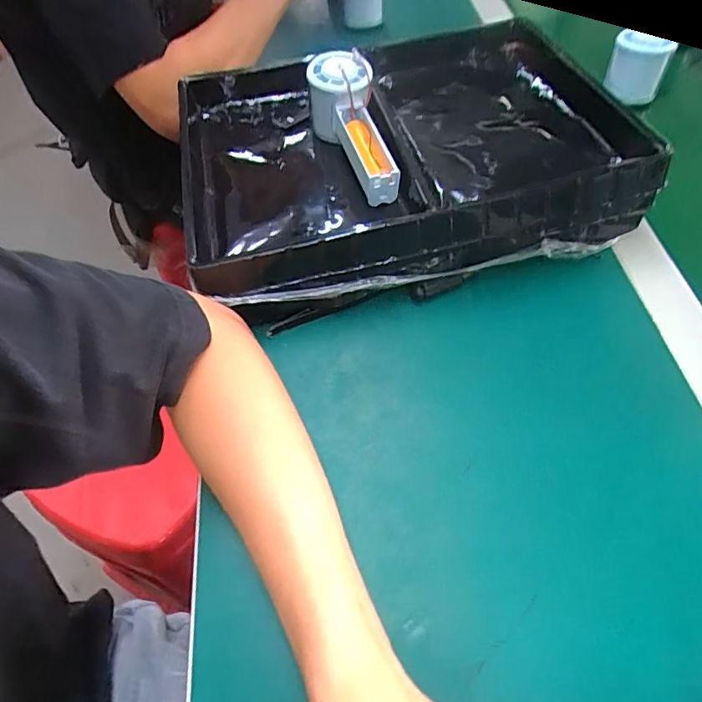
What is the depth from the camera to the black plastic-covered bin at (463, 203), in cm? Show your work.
Edge pixels: (184, 238), (672, 149)
True size parallel to the image plane ~ 46.2 cm
Size in the image = sqrt((672 - 184)**2 + (238 - 149)**2) = 496 px
Focal length ~ 510 px
Distance = focal length * true size / size in the image = 510 * 46.2 / 496 = 47.5 cm
